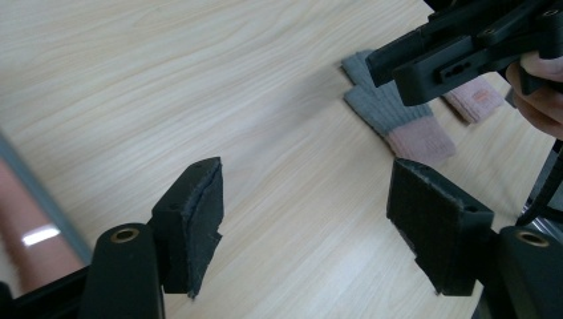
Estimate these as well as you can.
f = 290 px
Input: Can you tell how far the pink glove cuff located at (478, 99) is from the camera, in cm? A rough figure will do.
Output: Approximately 37 cm.
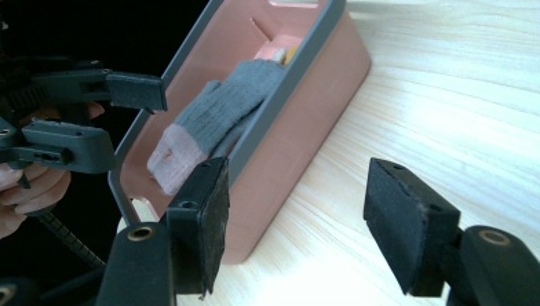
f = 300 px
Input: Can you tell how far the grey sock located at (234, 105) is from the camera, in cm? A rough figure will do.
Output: Approximately 26 cm.
